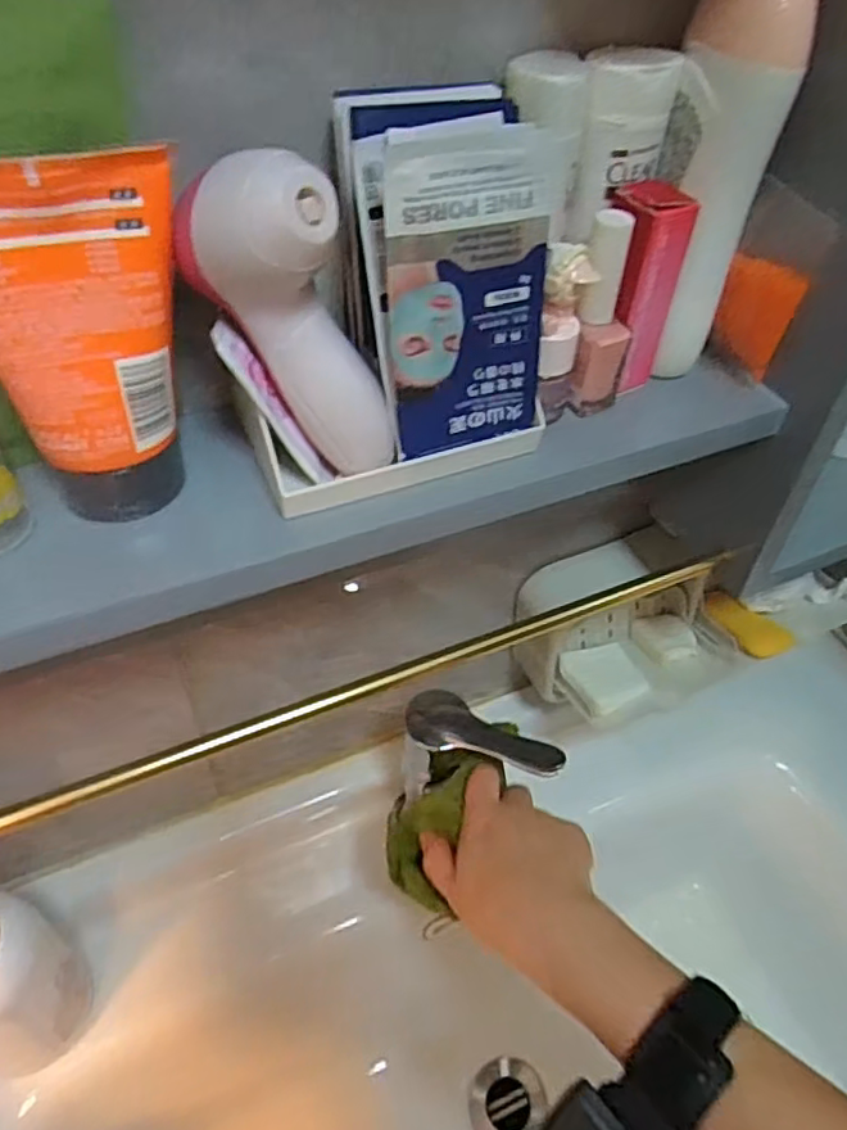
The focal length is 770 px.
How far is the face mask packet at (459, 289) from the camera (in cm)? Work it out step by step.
Edges: (470, 121), (470, 445)
Physical span ≈ 12.4 cm
Span in the image = 445 - 121 = 324 px
Depth = focal length · physical span / span in the image = 770 · 12.4 / 324 = 29.5 cm
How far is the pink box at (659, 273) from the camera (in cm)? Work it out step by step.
Edges: (638, 180), (647, 382)
Physical span ≈ 9.1 cm
Span in the image = √((647 - 638)² + (382 - 180)²) = 202 px
Depth = focal length · physical span / span in the image = 770 · 9.1 / 202 = 34.7 cm
